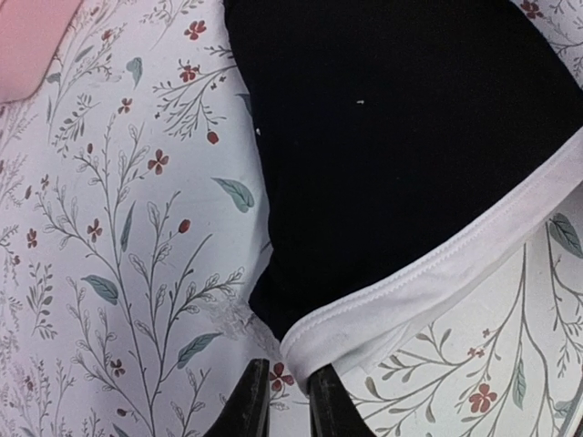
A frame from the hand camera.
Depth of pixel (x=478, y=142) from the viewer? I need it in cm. 12 centimeters
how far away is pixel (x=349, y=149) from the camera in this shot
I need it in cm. 13 centimeters
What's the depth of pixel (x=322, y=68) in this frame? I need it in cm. 14 centimeters
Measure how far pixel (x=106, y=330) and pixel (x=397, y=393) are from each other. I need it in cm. 17 centimeters
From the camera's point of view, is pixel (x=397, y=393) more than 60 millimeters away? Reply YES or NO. YES
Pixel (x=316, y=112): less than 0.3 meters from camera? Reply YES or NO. YES
